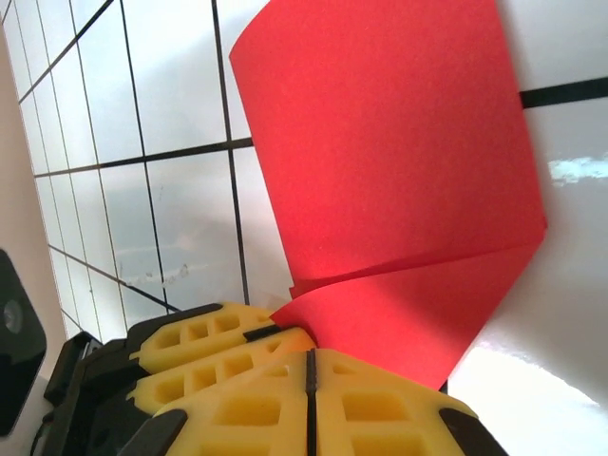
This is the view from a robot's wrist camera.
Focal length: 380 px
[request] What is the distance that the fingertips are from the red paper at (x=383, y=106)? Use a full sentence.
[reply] The gap from the gripper tips to the red paper at (x=383, y=106) is around 0.075 meters.
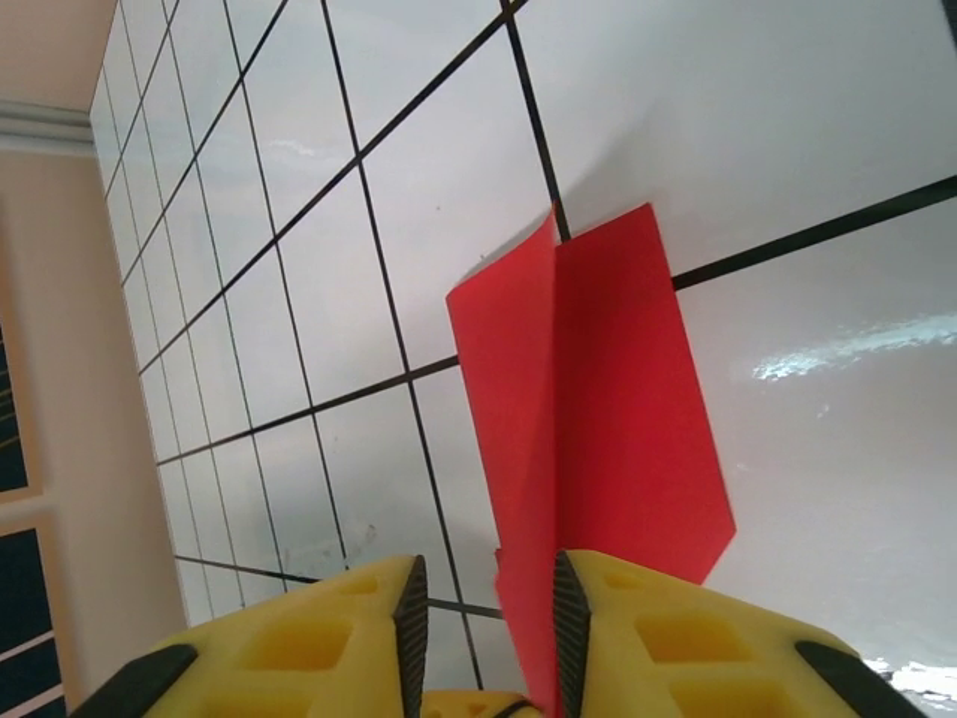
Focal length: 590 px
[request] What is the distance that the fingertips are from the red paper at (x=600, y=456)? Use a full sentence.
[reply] The gap from the gripper tips to the red paper at (x=600, y=456) is around 0.097 meters.
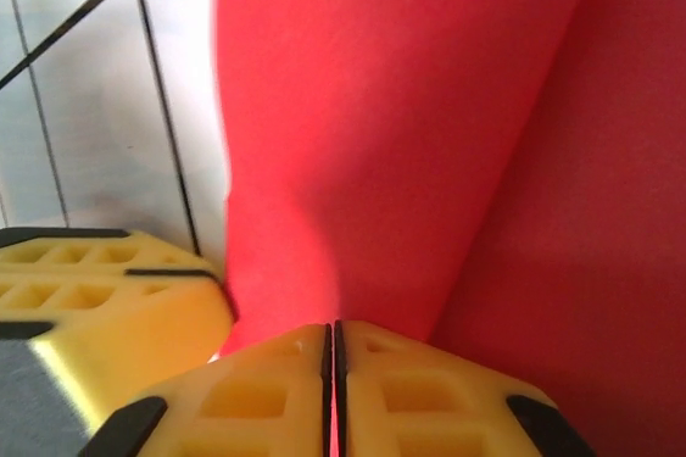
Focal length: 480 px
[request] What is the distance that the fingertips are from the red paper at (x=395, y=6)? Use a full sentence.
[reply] The gap from the gripper tips to the red paper at (x=395, y=6) is around 0.063 meters.
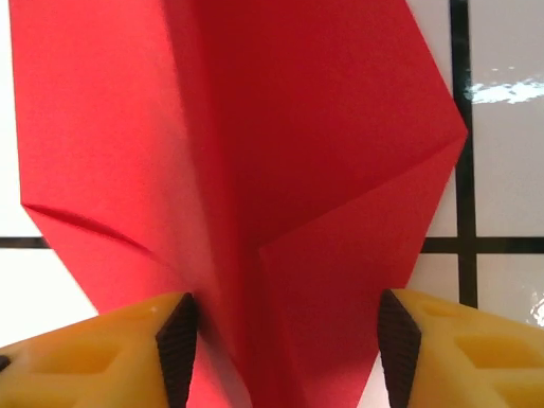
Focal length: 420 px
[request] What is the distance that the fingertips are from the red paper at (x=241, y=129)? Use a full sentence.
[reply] The gap from the gripper tips to the red paper at (x=241, y=129) is around 0.042 meters.
